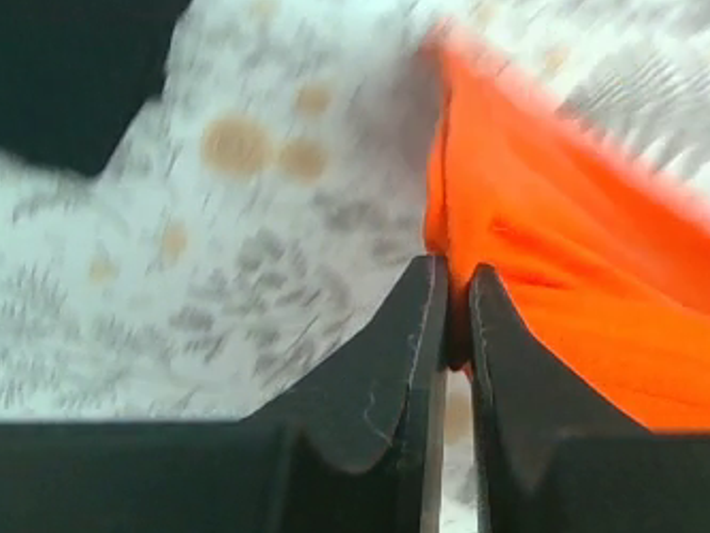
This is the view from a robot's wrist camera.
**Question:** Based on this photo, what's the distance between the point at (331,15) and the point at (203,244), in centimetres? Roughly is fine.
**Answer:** 17 cm.

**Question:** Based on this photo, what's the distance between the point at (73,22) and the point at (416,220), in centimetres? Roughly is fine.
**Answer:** 23 cm.

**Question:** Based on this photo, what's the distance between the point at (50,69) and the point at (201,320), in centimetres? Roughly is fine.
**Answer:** 16 cm.

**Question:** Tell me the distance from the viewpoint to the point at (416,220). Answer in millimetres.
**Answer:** 518 mm.

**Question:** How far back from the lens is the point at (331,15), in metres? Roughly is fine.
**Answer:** 0.53 m.

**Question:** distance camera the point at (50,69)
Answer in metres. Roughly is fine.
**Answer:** 0.48 m.

